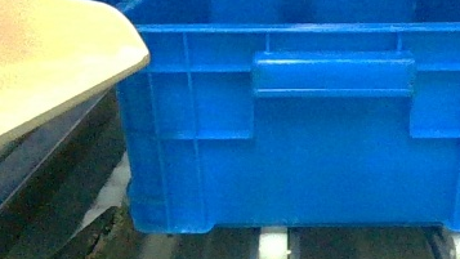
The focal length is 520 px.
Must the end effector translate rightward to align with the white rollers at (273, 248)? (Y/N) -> N.
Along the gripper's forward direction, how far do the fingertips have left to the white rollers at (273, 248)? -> 21.7cm.
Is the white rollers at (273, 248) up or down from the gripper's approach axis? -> Down.
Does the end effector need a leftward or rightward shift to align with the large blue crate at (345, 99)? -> Right.
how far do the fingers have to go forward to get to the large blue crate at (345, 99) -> 23.1cm.
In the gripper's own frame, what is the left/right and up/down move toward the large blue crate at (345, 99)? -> Right 2.4cm, then down 9.0cm.
